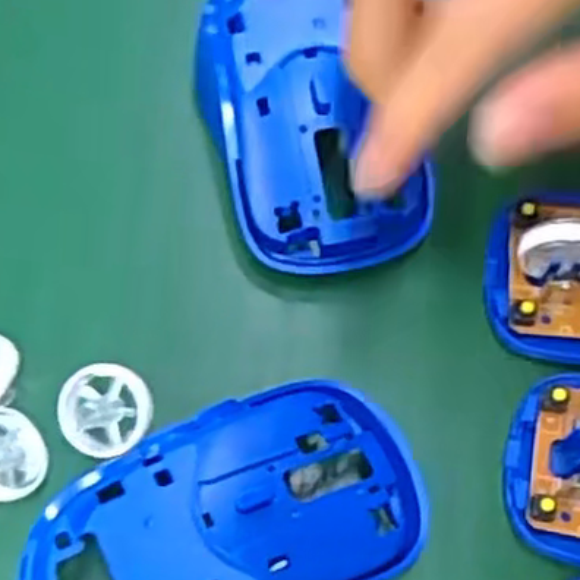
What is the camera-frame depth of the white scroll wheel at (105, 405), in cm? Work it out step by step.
Edges: (56, 410), (153, 410)
Real span parallel to the image plane ≈ 2.7 cm
Span in the image = 153 − 56 = 97 px
Focal length ≈ 1010 px
Distance from the camera = focal length × real span / span in the image = 1010 × 2.7 / 97 = 28.1 cm
